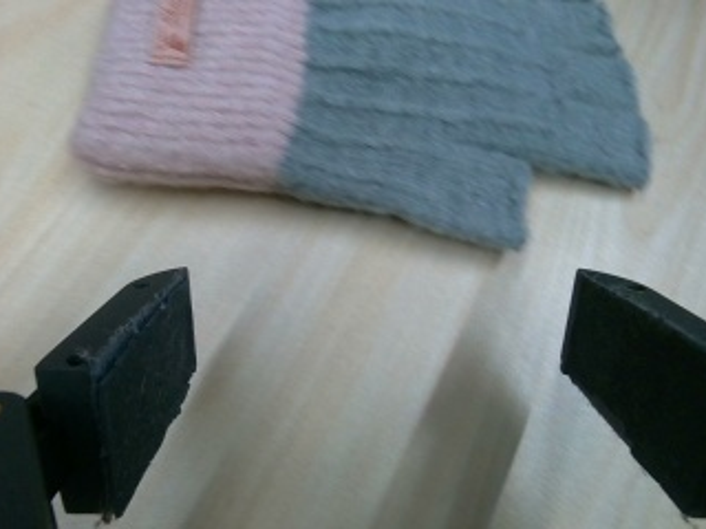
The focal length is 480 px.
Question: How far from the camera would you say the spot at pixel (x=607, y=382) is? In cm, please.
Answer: 8.4

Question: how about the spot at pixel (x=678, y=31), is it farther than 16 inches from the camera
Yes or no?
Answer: no

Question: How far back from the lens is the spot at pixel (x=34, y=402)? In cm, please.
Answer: 6.3

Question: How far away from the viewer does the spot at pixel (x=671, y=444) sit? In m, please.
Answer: 0.070

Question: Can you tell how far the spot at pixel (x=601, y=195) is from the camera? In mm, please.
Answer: 139

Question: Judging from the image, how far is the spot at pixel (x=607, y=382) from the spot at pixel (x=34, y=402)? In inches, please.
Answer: 3.5

